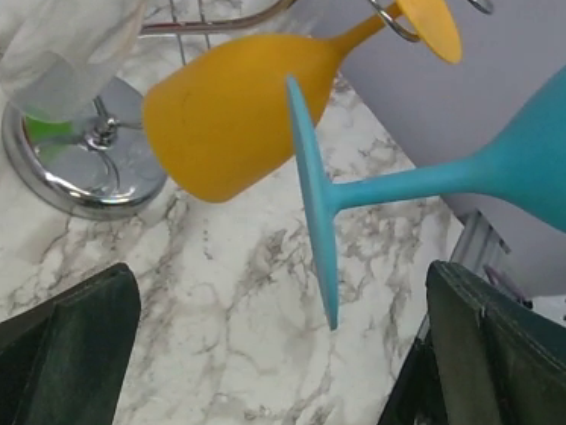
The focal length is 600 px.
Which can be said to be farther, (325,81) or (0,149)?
(0,149)

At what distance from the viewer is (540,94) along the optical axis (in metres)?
0.179

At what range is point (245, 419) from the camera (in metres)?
0.521

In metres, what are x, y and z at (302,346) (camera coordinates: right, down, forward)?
(0.020, 0.134, 0.596)

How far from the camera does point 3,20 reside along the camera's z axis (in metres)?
0.537

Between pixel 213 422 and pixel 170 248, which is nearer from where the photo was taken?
pixel 213 422

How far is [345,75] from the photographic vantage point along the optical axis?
0.890m

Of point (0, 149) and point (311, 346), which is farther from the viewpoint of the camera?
point (311, 346)

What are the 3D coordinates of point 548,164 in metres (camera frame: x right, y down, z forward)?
(0.077, -0.014, 0.169)

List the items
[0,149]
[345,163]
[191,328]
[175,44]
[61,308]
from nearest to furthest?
[61,308], [0,149], [191,328], [175,44], [345,163]

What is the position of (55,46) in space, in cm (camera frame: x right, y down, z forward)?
(-12.6, -9.2, 33.3)

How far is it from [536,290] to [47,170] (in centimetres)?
76.2

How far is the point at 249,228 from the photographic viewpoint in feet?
2.025

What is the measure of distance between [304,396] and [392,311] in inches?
7.14

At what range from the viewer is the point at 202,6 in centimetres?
70.0

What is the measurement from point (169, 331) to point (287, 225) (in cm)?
19.6

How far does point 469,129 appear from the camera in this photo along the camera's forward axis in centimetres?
83.3

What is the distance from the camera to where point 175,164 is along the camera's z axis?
342mm

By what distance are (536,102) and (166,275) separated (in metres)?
0.407

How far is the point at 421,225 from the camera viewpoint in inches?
32.22

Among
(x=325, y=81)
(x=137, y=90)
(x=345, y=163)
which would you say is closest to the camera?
(x=325, y=81)

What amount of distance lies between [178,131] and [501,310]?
257mm
